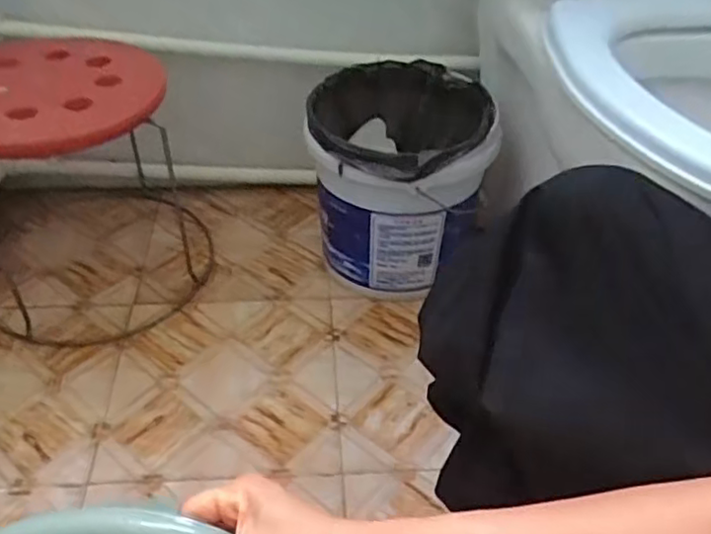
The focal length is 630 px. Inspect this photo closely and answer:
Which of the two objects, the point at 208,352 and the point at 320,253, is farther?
the point at 320,253

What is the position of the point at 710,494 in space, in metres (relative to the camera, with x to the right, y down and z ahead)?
(0.188, 0.121, 0.340)

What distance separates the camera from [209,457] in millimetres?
740

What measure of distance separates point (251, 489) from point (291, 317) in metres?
0.56

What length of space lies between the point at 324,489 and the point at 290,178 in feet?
1.91

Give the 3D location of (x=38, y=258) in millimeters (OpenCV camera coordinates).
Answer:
(-492, -13, 963)

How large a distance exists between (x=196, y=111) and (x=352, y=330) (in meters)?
0.47

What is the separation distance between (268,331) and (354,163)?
0.28 metres

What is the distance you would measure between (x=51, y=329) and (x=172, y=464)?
0.958 ft

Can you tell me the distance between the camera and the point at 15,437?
750 mm

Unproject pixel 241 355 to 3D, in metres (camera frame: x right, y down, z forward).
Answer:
(-0.158, 0.122, 0.864)

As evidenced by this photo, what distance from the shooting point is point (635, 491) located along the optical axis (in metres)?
0.36

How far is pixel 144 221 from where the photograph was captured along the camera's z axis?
1.07 meters

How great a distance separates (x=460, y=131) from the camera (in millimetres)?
993

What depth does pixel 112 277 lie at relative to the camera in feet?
3.13

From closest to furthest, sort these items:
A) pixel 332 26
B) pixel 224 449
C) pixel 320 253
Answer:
pixel 224 449
pixel 320 253
pixel 332 26

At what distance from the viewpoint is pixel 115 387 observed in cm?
81.4

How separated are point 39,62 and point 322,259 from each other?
1.561 feet

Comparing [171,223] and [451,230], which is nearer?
[451,230]

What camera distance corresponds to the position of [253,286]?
0.96 m

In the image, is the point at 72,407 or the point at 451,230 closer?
the point at 72,407

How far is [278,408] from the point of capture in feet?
2.61

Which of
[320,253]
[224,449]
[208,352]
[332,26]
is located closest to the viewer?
[224,449]
